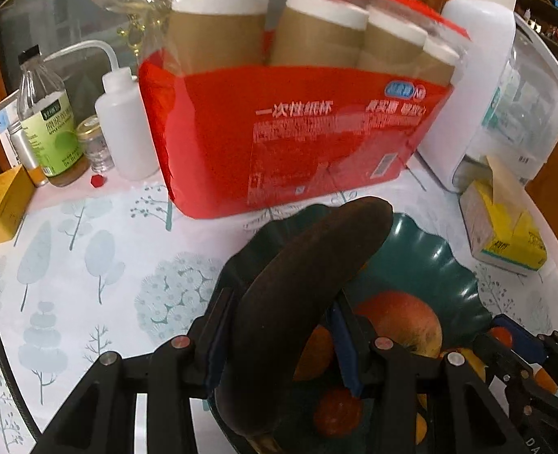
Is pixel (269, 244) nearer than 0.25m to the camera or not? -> Yes
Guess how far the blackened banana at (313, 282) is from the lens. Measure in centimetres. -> Around 10.1cm
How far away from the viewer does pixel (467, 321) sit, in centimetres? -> Around 16.7cm
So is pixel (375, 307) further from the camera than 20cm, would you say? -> No
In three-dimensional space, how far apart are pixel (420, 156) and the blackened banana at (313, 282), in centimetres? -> Around 35.0cm
